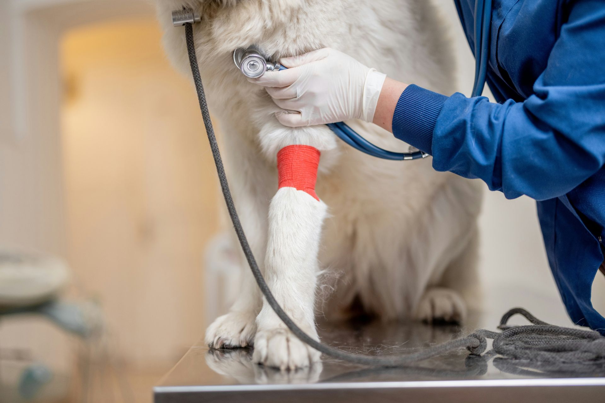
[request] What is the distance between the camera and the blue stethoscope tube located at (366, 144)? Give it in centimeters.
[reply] roughly 83.5 centimeters
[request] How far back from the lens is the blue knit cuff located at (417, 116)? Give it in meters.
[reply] roughly 0.743 meters
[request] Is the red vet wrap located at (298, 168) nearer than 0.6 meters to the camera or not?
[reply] no
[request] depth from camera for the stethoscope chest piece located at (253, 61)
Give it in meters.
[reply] roughly 0.763 meters
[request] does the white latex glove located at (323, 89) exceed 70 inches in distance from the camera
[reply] no
